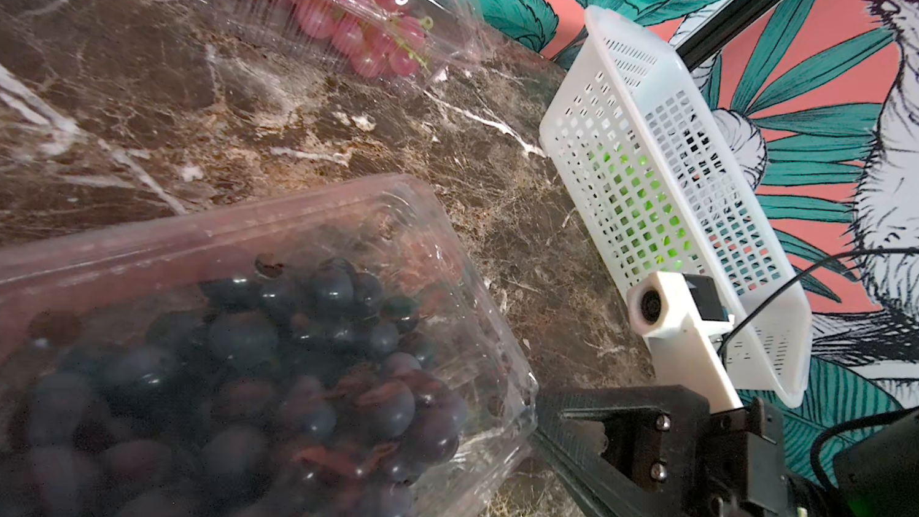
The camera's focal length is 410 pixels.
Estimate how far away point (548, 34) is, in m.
0.528
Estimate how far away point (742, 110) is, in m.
0.586
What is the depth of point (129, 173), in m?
0.171
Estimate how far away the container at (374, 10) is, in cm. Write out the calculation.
True span ≈ 15.3 cm
Edge pixels: (205, 12), (479, 12)
Span in the image = 479 − 205 = 274 px
Distance from the camera = focal length × true span ÷ span in the image = 410 × 15.3 ÷ 274 = 22.9 cm
